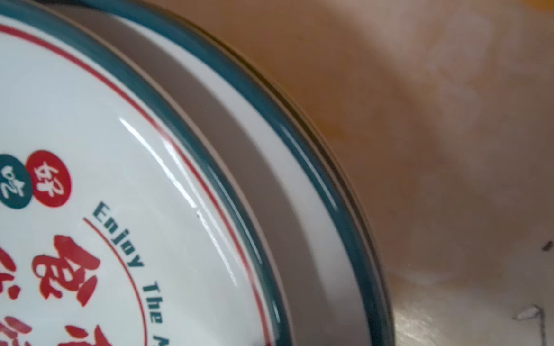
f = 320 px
**What's the range from the camera to the surface at (4, 137)?**
10.6cm

**What is the range offset of the surface at (103, 274) behind the surface at (545, 94)?**
2.6cm

**Where along the depth axis is the surface at (551, 117), counting from the camera?**
8.6cm

